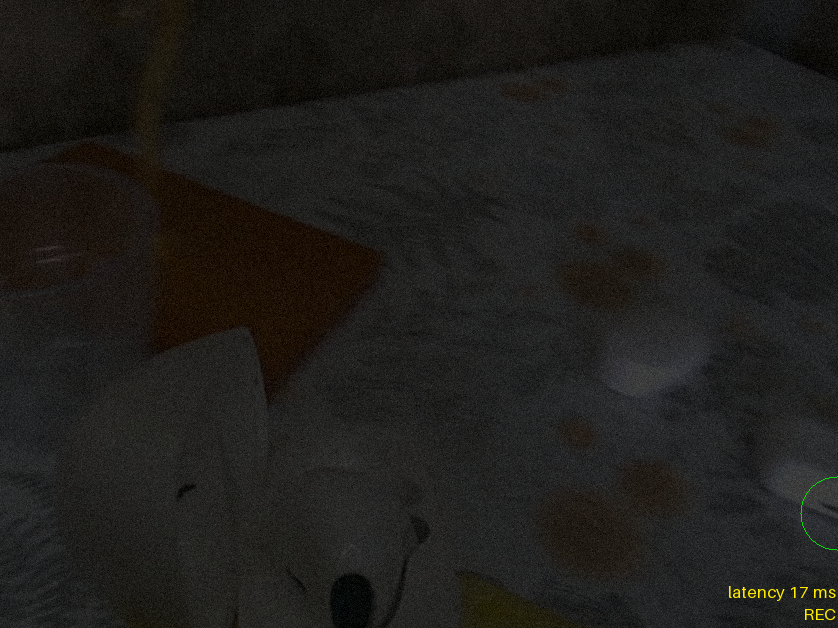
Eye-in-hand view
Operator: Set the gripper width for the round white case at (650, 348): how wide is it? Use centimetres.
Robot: 5.6
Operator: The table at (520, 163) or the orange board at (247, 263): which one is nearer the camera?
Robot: orange board
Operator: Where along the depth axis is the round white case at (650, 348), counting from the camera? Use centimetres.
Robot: 32.7
